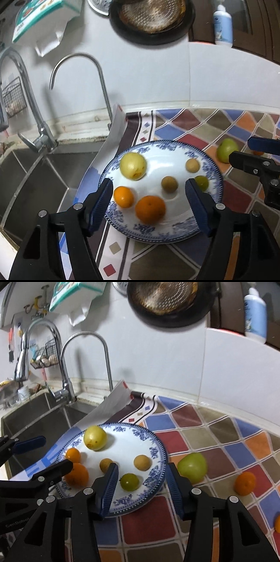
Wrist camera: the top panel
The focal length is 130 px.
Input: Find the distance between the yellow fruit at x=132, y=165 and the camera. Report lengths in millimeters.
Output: Approximately 213 mm
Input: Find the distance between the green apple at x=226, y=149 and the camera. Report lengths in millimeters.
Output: Approximately 223 mm
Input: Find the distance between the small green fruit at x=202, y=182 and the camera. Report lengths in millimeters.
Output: Approximately 191 mm
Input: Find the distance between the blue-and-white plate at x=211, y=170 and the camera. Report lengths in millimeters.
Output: Approximately 221 mm
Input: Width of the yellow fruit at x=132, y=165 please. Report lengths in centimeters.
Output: Approximately 4.7 cm
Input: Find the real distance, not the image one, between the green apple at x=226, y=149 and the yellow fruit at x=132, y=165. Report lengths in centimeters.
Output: Approximately 17.7 cm
